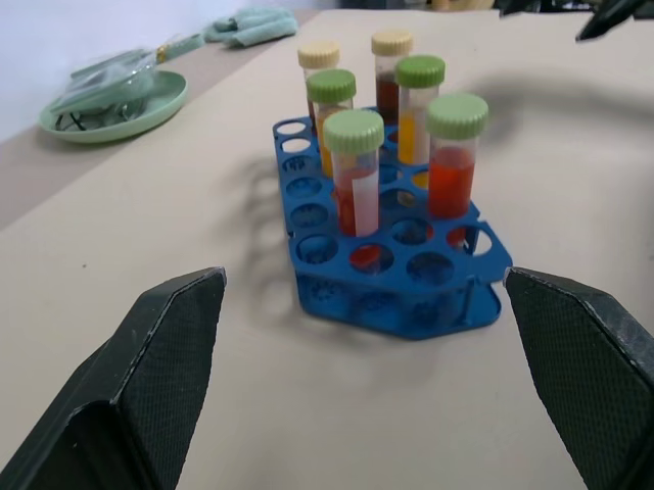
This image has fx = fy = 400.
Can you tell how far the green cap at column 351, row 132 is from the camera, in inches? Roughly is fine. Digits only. 8
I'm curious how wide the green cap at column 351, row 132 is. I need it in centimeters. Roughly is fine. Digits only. 3
